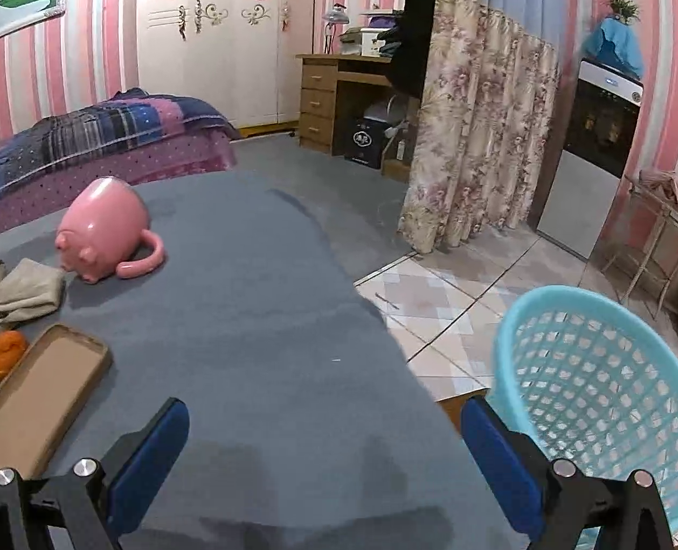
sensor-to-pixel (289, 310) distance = 8.9 inches
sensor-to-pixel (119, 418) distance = 5.6 inches
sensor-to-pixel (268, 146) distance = 94.8 inches
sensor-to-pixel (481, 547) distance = 4.2 inches
